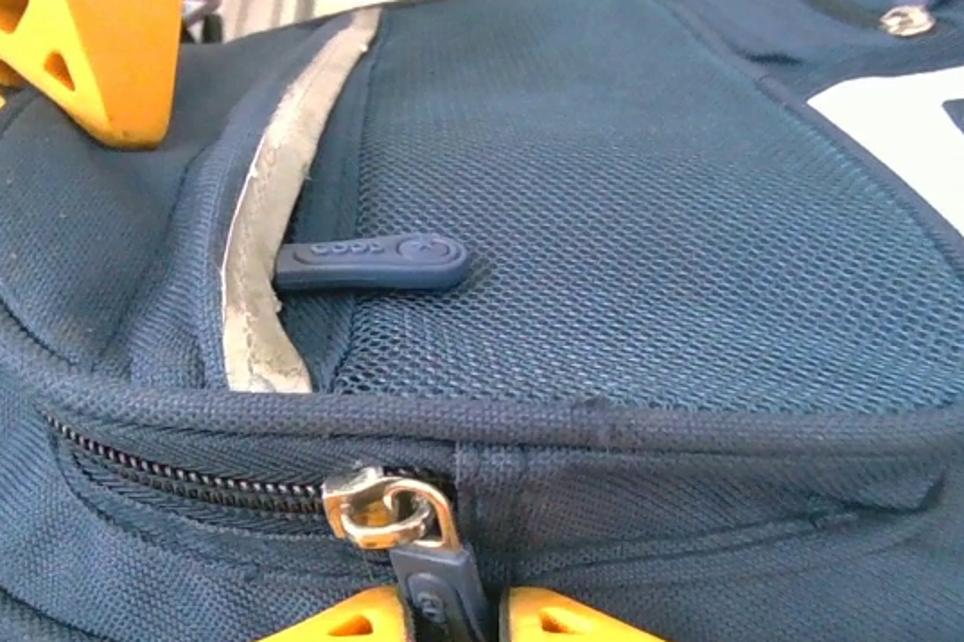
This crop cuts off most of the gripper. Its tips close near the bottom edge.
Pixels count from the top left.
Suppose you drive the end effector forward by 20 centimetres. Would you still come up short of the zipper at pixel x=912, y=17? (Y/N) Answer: N
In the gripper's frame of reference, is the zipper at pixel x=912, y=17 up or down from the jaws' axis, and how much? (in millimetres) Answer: Move 73 millimetres up.
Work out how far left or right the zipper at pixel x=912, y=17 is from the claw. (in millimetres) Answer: Best guess: 122 millimetres to the right.
